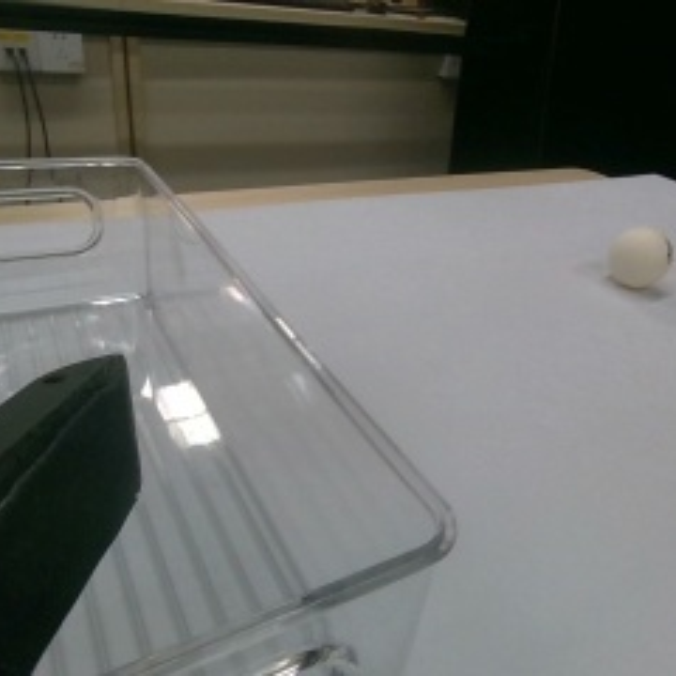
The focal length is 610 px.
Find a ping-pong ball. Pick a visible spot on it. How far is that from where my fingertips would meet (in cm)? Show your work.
Where the fingertips would meet: pixel (416, 378), depth ≈ 11.4 cm
Ping-pong ball: pixel (643, 252), depth ≈ 38.5 cm
Forward = object depth − fingertip depth = 38.5 − 11.4 = 27.1 cm
Right of the fingertips ≈ 16.7 cm
Down from the fingertips ≈ -6.2 cm
Straight-line distance = √(forward² + right² + down²) = √(27.1² + 16.7² + (-6.2)²) = 32.4 cm
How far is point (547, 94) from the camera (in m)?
1.446
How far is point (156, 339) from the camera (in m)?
0.290
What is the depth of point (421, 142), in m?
1.854
